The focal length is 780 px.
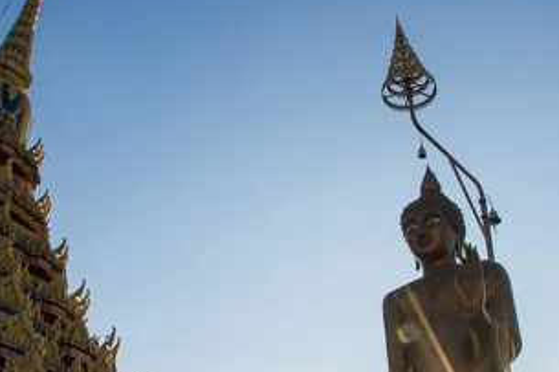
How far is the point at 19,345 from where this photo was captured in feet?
57.4

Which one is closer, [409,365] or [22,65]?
[409,365]

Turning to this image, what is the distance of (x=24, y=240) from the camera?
74.4 feet

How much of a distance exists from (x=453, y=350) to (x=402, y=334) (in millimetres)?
549

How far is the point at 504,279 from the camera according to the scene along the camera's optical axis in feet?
19.4

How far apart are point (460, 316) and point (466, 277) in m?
0.50

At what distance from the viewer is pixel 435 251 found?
6629mm

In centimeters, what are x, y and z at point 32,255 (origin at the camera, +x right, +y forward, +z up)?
(-725, 2260, -204)

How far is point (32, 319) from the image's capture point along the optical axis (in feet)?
62.5

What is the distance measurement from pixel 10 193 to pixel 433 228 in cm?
1975

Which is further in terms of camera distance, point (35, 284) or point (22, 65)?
point (22, 65)

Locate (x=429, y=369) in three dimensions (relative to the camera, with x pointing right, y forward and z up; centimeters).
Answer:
(113, 591, -138)

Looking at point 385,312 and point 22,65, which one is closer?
point 385,312

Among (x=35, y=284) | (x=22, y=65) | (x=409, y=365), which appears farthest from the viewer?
(x=22, y=65)

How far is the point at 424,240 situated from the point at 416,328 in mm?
816

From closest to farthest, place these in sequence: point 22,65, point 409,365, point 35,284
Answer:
point 409,365 → point 35,284 → point 22,65

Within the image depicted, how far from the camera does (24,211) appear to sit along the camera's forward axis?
24.2m

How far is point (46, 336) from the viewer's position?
19.7 m

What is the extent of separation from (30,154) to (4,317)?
10.8m

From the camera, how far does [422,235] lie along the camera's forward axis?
21.9ft

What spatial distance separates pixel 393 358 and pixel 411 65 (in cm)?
245

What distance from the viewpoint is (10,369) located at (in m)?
16.3

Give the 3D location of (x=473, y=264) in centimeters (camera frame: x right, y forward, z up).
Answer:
(135, 552, -55)
